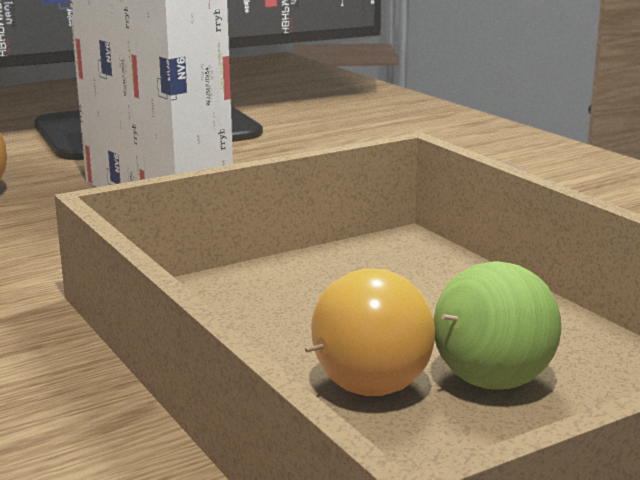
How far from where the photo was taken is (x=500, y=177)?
73.7 cm

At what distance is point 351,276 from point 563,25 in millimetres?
3386

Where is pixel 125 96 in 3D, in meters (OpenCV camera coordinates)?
(-0.162, -0.119, 0.860)

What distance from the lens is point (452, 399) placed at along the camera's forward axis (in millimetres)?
576

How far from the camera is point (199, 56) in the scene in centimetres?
81.0

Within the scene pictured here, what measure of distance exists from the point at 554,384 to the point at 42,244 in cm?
42.0

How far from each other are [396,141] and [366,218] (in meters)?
0.07

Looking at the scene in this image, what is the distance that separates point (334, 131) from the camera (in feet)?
3.67

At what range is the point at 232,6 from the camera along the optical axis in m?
1.12

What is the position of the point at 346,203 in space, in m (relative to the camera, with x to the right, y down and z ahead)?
(0.020, -0.028, 0.799)

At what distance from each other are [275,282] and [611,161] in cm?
43.6

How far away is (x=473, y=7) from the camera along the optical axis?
397.7 centimetres

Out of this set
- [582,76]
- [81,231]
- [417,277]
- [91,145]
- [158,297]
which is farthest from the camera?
[582,76]

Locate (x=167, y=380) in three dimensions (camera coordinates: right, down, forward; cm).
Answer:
(-8.3, 7.6, 56.0)

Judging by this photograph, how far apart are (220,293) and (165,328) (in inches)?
6.54

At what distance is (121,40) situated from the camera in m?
0.84

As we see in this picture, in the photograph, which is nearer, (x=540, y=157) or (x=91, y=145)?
(x=91, y=145)

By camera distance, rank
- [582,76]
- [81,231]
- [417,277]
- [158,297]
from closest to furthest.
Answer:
[158,297] < [81,231] < [417,277] < [582,76]

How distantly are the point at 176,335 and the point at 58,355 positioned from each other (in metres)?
0.13

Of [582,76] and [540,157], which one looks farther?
[582,76]

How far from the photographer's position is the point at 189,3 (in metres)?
0.79

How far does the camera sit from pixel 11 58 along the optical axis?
104.0cm
